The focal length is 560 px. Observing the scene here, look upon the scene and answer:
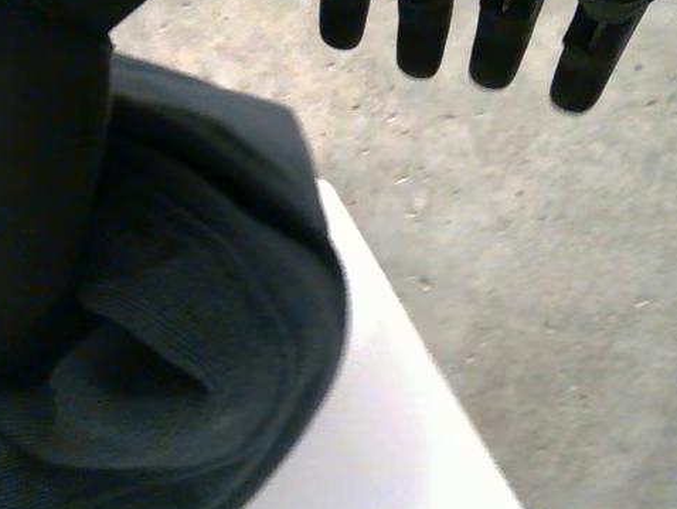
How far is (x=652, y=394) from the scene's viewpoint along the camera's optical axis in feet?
2.332

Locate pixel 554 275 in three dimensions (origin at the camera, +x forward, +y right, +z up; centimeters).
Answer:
(61.8, 23.6, -2.4)

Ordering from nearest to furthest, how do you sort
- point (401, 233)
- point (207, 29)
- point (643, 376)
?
point (207, 29) → point (401, 233) → point (643, 376)

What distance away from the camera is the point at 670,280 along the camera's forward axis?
64.5 centimetres

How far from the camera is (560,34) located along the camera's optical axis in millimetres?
518

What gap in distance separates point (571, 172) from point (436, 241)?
0.152 metres

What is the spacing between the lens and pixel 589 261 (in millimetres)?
618

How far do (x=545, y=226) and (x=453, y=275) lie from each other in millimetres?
108

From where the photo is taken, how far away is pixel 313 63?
19.39 inches

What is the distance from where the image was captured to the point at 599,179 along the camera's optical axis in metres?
0.581

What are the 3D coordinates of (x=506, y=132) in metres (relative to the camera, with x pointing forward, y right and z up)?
(0.546, 0.161, 0.117)

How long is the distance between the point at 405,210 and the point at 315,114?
13.1 cm

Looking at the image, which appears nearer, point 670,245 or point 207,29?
point 207,29

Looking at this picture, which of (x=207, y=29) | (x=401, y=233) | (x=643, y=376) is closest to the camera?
(x=207, y=29)

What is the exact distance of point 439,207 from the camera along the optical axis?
56.5cm

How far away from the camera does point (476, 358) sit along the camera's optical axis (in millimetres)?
645

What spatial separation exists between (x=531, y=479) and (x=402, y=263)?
0.386m

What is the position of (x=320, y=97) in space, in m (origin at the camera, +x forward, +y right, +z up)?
(0.505, -0.016, 0.141)

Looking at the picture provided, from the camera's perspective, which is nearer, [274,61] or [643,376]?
[274,61]

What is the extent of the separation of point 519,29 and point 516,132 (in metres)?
0.420

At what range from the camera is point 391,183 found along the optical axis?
546mm

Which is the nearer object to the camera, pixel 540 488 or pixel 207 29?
pixel 207 29

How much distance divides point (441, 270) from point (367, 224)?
0.097 meters
